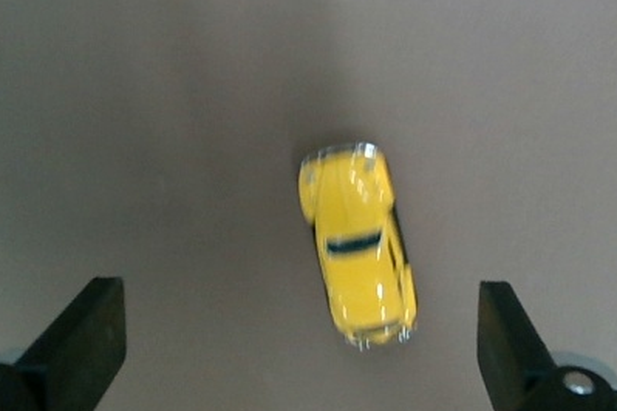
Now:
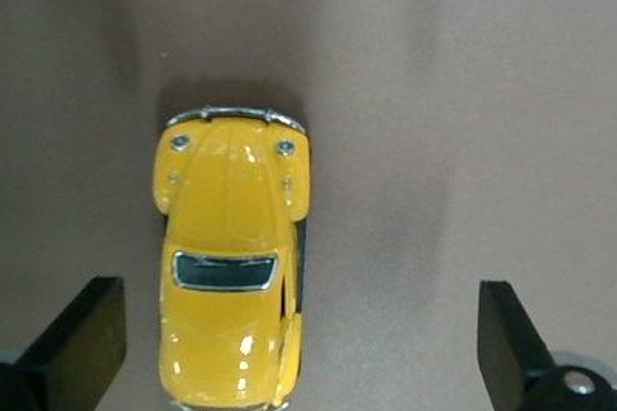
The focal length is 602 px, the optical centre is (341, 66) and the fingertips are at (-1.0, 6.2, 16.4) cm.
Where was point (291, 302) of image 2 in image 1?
[399, 257]
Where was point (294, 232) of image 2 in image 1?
[390, 216]
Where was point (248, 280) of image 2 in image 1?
[368, 248]
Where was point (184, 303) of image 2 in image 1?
[337, 271]
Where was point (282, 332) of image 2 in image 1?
[396, 276]
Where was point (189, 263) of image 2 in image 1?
[333, 247]
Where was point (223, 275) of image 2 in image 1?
[354, 250]
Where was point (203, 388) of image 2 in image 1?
[362, 319]
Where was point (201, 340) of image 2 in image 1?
[353, 291]
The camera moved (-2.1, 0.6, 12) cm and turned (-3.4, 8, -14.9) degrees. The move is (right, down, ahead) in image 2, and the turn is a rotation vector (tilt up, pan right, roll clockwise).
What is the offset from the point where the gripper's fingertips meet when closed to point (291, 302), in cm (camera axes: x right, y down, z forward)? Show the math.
In image 1: (399, 257)
Lens distortion: small
With the camera's turn undone = (399, 257) rotated by (3.4, -8, 14.9) degrees = (270, 217)
Shift in y = 217 − 302 = -85 px
Pixels from centre = 217 − 66 = 151 px
Depth = (focal length × move down − pixels from centre × move ahead) / shift = (602 × 0.6 − 151 × 12) / (-85) = (361.2 − 1812) / (-85) = -1450.8 / (-85) = 17.1 cm
Right of the camera = (x − centre x) × depth / focal length = (291 − 341) × 17.1 / 602 = -1.4 cm
Down from the camera = (y − centre y) × depth / focal length = (302 − 66) × 17.1 / 602 = 6.7 cm
Offset = (right, down, depth) − fingertips = (-1.4, 6.7, 17.1) − (-1.0, 6.2, 16.4) = (-0.4, 0.5, 0.7) cm
Would the fingertips close on that exact spot? maybe
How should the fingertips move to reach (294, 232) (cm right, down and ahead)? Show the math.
In image 1: (390, 216)
Lens distortion: small
With the camera's turn undone = (390, 216) rotated by (3.4, -8, 14.9) degrees = (271, 176)
Shift in y = 176 − 232 = -56 px
Pixels from centre = 176 − 66 = 110 px
Depth = (focal length × move down − pixels from centre × move ahead) / shift = (602 × 0.6 − 110 × 12) / (-56) = (361.2 − 1320) / (-56) = -958.8 / (-56) = 17.1 cm
Right of the camera = (x − centre x) × depth / focal length = (294 − 341) × 17.1 / 602 = -1.3 cm
Down from the camera = (y − centre y) × depth / focal length = (232 − 66) × 17.1 / 602 = 4.7 cm
Offset = (right, down, depth) − fingertips = (-1.3, 4.7, 17.1) − (-1.0, 6.2, 16.4) = (-0.3, -1.5, 0.7) cm
Would the fingertips close on that exact spot? maybe
